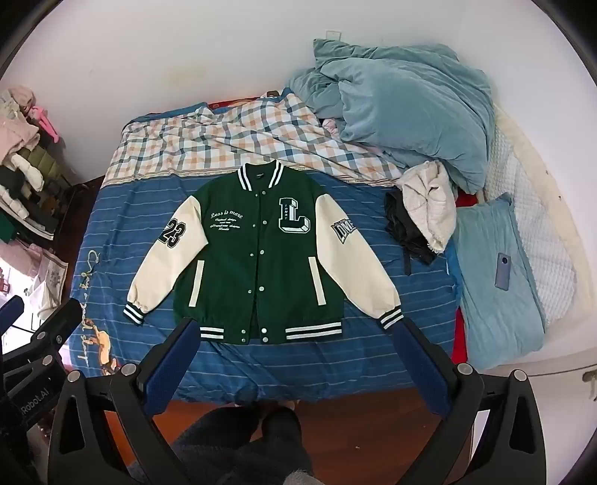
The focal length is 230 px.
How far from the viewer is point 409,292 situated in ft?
2.13

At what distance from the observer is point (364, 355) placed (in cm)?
56.9

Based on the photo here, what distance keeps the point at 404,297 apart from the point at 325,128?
0.72m

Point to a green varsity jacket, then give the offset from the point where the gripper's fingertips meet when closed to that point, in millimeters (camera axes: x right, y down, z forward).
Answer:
(258, 254), offset (-122, -29, 547)

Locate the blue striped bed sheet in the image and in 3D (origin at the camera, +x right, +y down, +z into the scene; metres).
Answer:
[111,223], at (-0.750, -0.113, 0.685)

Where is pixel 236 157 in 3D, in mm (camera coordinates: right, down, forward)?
(-248, -378, 839)

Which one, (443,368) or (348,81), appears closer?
(443,368)

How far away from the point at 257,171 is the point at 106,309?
759 millimetres

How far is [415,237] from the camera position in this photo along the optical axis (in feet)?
2.24

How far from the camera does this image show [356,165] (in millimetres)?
810

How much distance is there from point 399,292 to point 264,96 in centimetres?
108.3

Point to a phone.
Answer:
(503, 270)

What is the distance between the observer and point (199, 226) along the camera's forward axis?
2.282 ft

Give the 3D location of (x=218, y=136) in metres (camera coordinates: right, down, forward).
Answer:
(-0.350, -0.506, 0.868)

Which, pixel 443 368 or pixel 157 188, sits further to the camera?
pixel 157 188

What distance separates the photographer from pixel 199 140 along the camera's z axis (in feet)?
2.84

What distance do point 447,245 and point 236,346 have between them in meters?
0.77

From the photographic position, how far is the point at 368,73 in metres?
0.61

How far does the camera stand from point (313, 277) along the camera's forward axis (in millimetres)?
649

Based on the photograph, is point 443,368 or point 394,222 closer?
point 443,368
